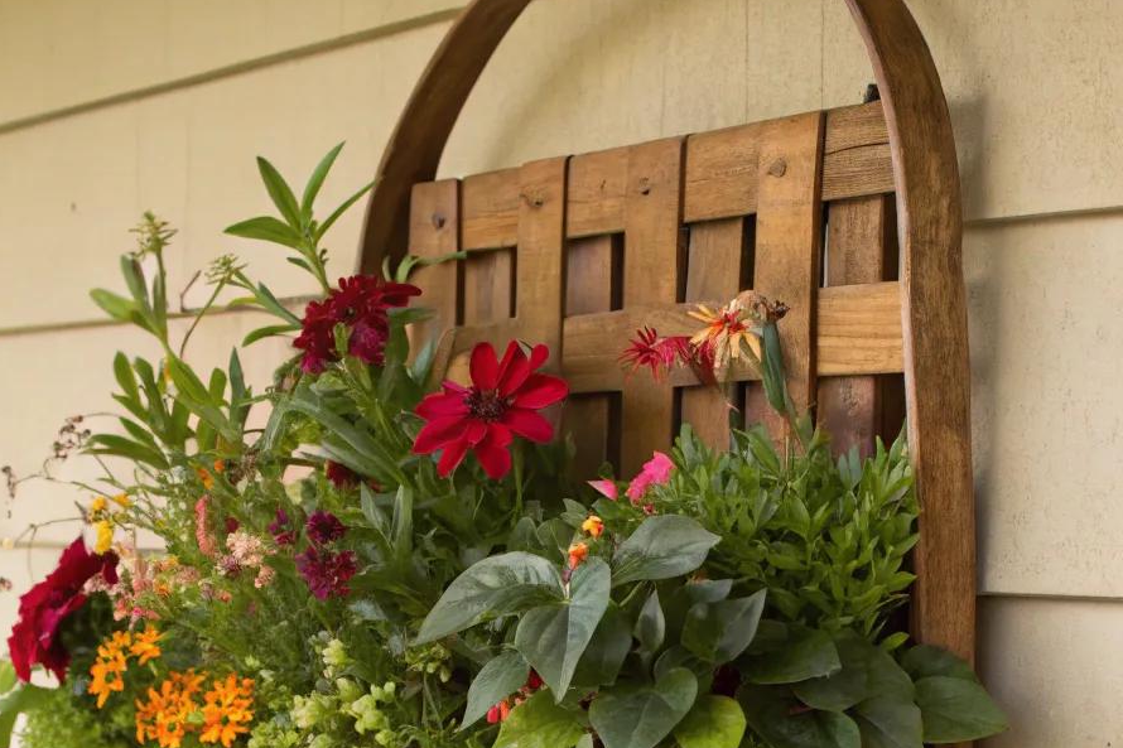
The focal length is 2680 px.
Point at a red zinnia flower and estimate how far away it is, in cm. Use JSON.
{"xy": [56, 609], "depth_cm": 130.5}
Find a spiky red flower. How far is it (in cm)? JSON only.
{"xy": [490, 409], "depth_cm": 111.0}
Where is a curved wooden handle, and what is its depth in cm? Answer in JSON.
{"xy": [912, 187], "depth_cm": 104.3}
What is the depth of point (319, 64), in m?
1.413
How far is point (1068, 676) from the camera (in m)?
1.074
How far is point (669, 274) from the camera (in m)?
1.158
